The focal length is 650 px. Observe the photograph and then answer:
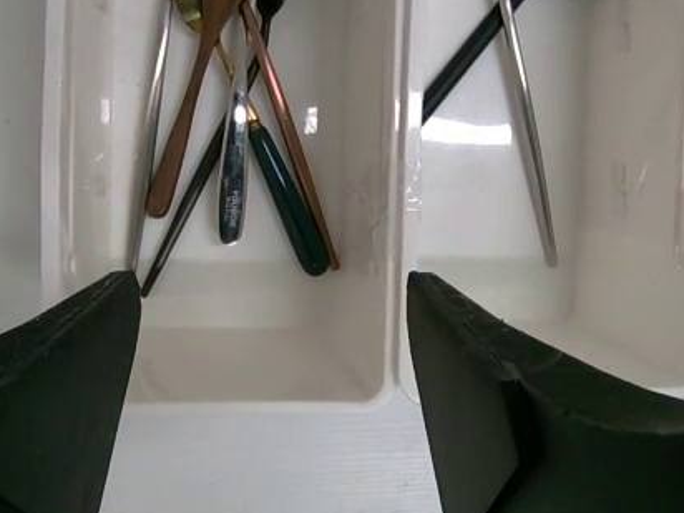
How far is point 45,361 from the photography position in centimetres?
9.4

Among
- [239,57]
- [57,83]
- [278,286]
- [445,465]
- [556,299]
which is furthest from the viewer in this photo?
[556,299]

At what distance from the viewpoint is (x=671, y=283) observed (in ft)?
1.014

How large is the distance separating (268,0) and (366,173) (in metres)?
0.106

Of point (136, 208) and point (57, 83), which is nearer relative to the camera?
point (57, 83)

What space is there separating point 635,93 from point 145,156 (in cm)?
24.9

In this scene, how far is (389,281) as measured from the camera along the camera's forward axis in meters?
0.268

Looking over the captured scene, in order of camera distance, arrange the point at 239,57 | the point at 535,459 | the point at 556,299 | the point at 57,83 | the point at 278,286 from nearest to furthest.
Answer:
the point at 535,459 → the point at 57,83 → the point at 239,57 → the point at 278,286 → the point at 556,299

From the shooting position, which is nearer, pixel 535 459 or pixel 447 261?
pixel 535 459

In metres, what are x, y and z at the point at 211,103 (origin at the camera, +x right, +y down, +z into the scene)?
(-0.068, -0.079, 0.329)

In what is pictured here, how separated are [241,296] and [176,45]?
135 mm

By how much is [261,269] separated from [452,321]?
24.2 centimetres

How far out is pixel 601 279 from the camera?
1.168 feet

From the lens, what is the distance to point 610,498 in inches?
2.36

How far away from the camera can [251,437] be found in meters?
0.359

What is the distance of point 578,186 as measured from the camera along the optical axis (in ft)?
1.215

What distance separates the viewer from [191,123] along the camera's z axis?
0.328 metres

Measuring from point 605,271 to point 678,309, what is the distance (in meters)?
0.052

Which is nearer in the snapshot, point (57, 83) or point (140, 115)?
point (57, 83)

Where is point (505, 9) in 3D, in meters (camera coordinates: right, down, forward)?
(0.087, -0.133, 0.347)

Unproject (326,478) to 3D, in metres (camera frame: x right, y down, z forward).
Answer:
(-0.009, 0.124, 0.370)

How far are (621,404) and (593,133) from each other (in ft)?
1.037

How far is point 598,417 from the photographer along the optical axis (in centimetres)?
6.9
